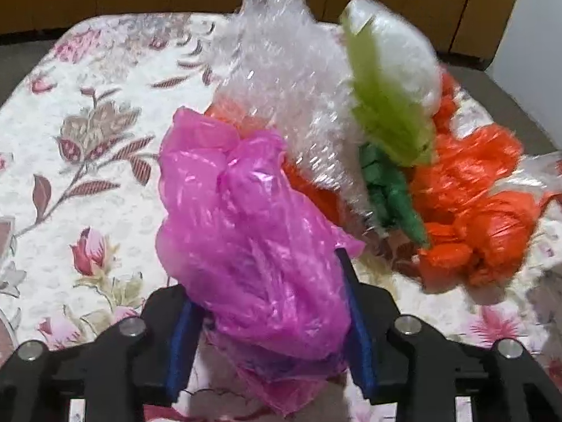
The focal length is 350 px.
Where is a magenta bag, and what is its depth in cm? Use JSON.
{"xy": [245, 243], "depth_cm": 9.0}
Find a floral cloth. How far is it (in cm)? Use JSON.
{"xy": [37, 243], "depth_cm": 18.0}
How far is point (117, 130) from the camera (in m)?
0.267
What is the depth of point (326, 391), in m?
0.145
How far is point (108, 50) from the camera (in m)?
0.370
